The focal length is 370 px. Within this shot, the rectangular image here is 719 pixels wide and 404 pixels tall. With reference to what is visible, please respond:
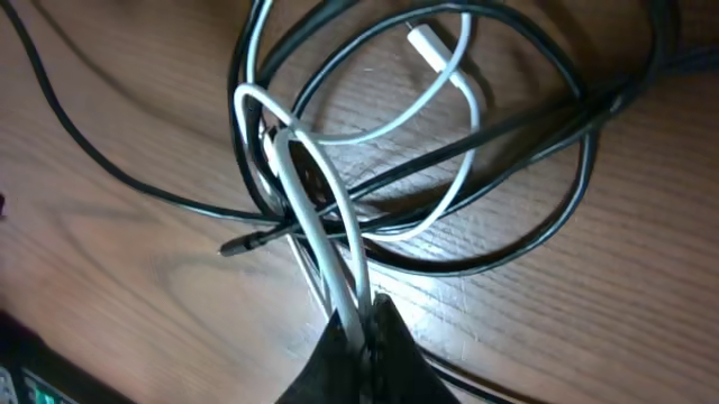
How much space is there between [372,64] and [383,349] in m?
0.108

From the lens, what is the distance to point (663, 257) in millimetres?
127

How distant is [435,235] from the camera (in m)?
0.155

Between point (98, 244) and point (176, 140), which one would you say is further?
point (98, 244)

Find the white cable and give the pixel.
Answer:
(326,242)

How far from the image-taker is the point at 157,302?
0.811 ft

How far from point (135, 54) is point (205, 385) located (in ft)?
0.730

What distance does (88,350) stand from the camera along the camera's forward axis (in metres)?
0.310

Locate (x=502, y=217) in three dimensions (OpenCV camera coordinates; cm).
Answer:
(5.7, 0.7, 14.2)

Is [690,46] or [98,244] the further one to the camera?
[98,244]

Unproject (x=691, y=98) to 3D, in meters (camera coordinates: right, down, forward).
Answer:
(0.102, -0.031, 0.110)

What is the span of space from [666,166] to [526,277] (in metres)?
0.061

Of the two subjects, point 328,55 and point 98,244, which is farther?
point 98,244

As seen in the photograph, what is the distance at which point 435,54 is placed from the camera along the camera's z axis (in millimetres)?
128

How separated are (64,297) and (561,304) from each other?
13.92 inches

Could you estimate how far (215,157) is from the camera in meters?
0.185

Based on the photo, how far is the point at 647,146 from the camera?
0.386 feet

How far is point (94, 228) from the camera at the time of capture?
0.245m
